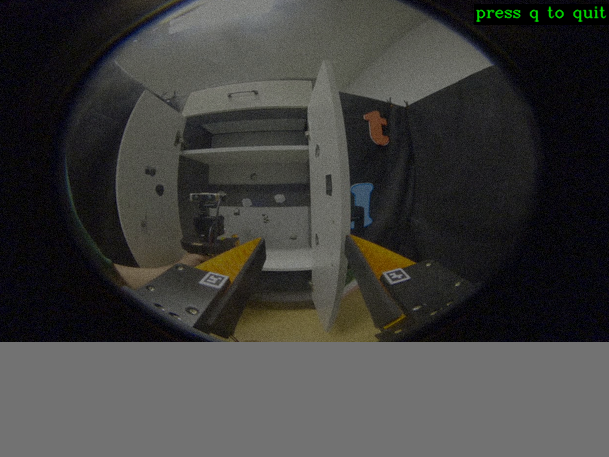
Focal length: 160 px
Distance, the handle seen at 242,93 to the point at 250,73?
190.0 centimeters

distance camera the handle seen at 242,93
47.9 centimeters

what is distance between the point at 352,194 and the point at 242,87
80.4 centimeters

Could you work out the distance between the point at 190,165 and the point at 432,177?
131.6 centimeters

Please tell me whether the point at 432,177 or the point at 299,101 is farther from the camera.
the point at 432,177

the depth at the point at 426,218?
75.4 centimeters

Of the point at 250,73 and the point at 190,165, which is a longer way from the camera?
the point at 250,73

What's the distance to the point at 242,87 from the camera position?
48.5 centimeters

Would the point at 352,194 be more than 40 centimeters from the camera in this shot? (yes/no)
yes

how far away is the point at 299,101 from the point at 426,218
105.6 centimeters

